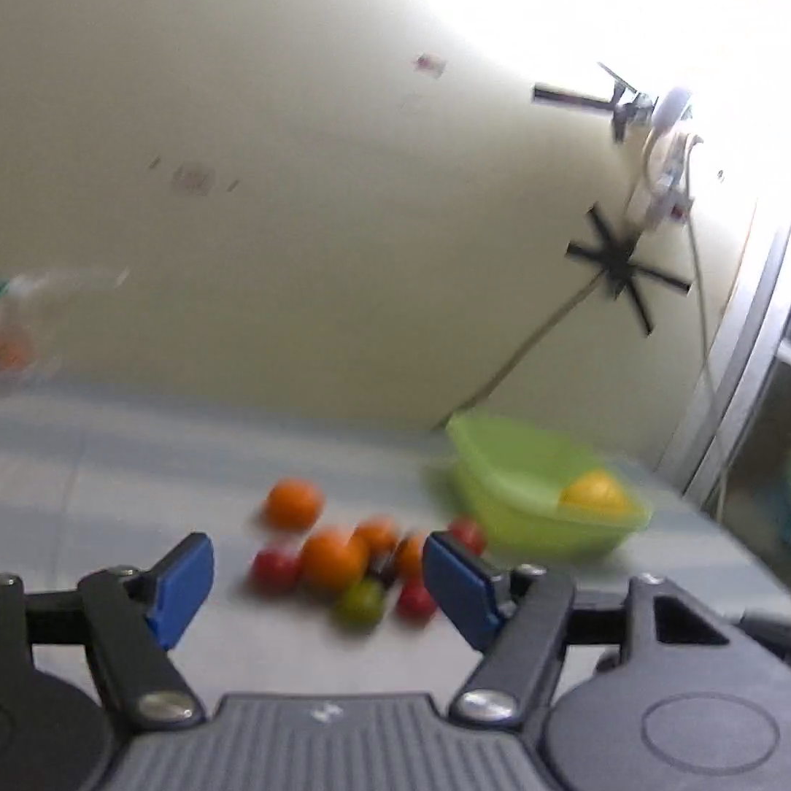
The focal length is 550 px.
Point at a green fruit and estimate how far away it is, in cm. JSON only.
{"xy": [359, 606], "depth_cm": 30.6}
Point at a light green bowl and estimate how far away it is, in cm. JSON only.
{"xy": [514, 471], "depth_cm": 56.4}
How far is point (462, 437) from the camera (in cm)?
50.5
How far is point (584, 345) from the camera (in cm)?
64.3
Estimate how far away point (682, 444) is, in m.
0.733
